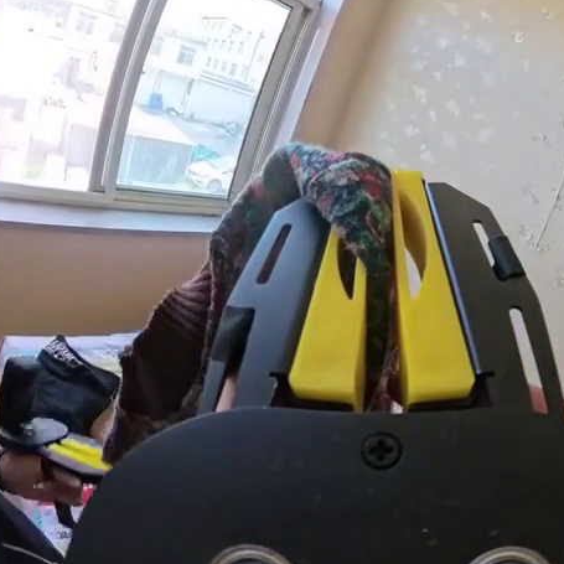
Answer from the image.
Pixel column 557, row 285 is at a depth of 983 mm.
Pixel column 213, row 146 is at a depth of 1678 mm.
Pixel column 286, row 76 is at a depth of 1583 mm.
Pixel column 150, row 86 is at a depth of 1344 mm.
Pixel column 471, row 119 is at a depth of 1139 mm.
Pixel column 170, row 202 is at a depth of 1676 mm.
